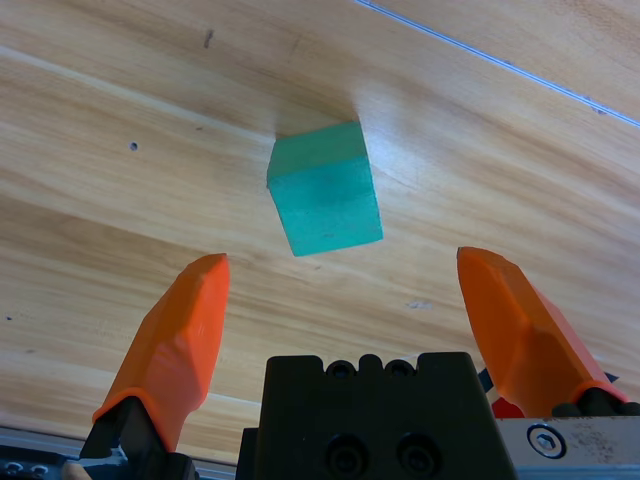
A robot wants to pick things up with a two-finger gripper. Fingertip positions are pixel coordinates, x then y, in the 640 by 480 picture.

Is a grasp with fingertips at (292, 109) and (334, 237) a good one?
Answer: Yes

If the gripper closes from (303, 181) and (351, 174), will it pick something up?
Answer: No

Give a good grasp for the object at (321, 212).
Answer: [[263, 191], [394, 163]]

